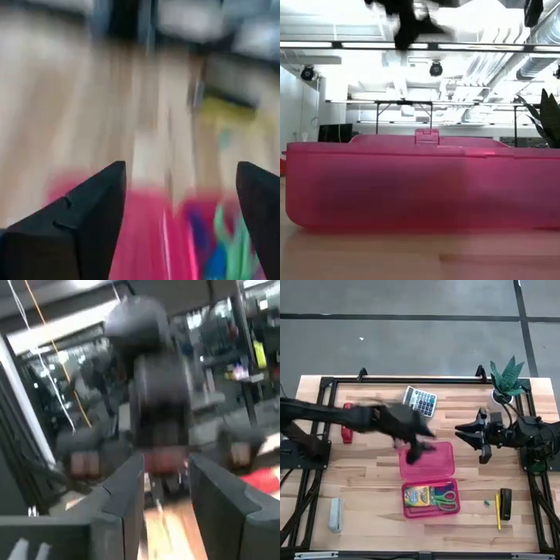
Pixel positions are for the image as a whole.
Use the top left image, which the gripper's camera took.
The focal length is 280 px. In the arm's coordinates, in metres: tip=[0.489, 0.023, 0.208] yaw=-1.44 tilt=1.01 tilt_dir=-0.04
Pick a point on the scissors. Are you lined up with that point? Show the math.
Scissors: pixel (229, 244)
Going straight down, the gripper lands at: (113, 275)
Offset right in the image ≈ 0.140 m
Offset up in the image ≈ 0.039 m
Image right, in the arm's axes = (cos(yaw), sin(yaw)) = (cos(-1.44), sin(-1.44)) = (0.130, -0.991)
Image up, in the arm's axes = (-sin(yaw), cos(yaw)) = (0.991, 0.130)
Move = offset right · image right + offset up · image up = 0.140 · (0.130, -0.991) + 0.039 · (0.991, 0.130) = (0.057, -0.134) m
Goal = tip + move = (0.489, 0.023) + (0.057, -0.134) = (0.546, -0.111) m
Distance to move = √(0.057² + (-0.134)²) = 0.146 m
Lined up (within 0.02 m)? 0.146 ≥ 0.02, so no
